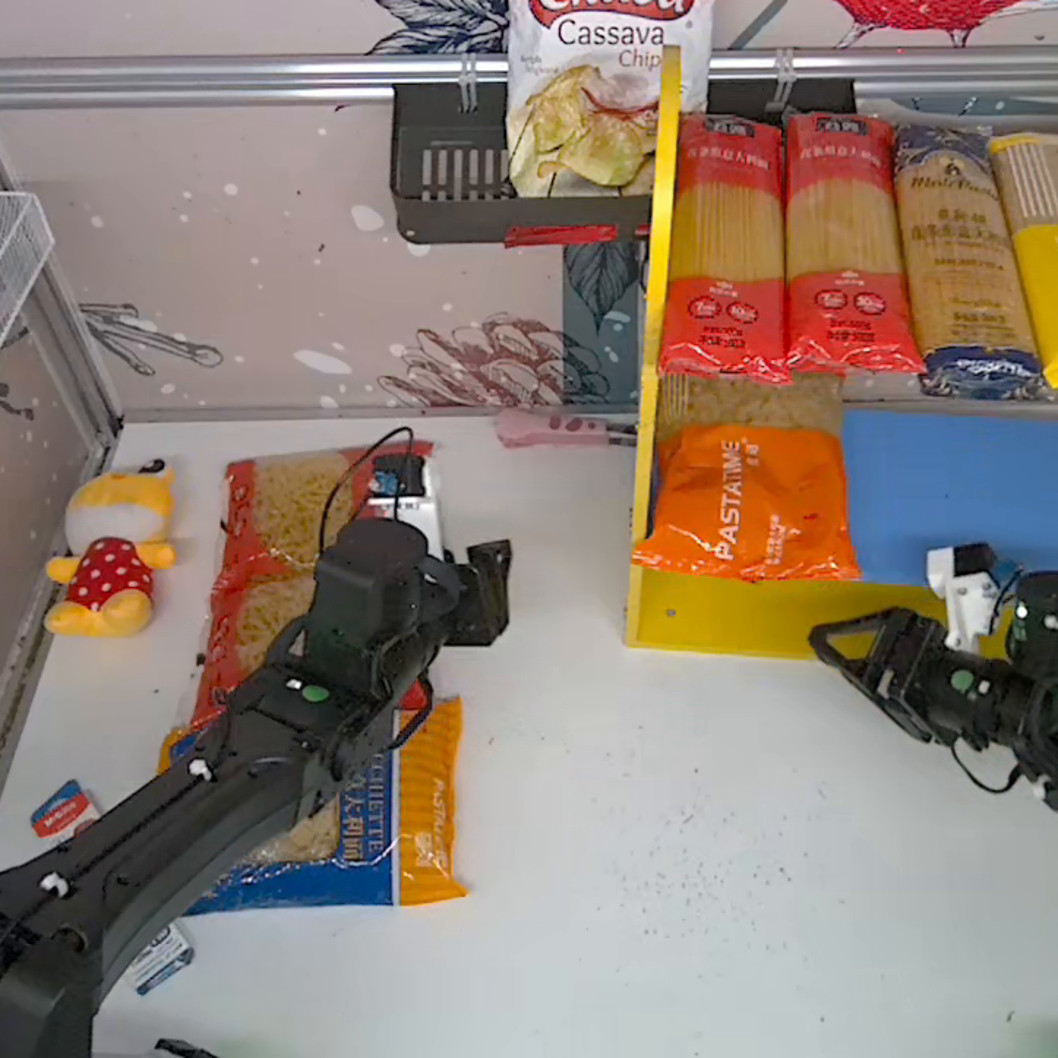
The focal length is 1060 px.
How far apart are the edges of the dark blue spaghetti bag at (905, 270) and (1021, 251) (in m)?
0.09
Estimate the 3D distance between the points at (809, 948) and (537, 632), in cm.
37.4
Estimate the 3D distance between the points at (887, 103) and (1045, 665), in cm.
57.8
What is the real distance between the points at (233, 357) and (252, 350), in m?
0.03
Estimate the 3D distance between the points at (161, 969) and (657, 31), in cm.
83.9
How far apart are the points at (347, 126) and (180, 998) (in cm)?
77.2
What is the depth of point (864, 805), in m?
0.93
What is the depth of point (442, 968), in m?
0.85
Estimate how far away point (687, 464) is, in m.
0.95
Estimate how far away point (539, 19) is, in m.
0.85
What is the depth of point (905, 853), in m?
0.91
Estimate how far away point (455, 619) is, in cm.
75.9
